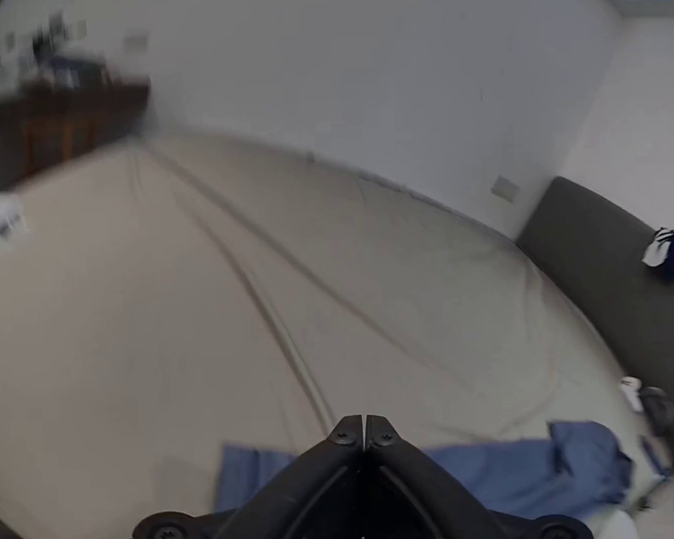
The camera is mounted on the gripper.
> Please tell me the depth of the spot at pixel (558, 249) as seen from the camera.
It's roughly 116 centimeters from the lens.
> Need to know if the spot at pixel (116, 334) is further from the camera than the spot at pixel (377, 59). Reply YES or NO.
NO
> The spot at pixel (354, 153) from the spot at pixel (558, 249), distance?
Close to 115 centimeters.
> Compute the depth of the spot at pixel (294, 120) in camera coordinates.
About 125 centimeters.
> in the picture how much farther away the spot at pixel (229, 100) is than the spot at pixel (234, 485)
Close to 99 centimeters.
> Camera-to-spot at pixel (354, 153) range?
133 centimeters or so.
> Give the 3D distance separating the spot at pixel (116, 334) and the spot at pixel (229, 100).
Approximately 130 centimeters.
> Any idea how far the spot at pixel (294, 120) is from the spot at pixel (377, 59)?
48 centimeters or so.
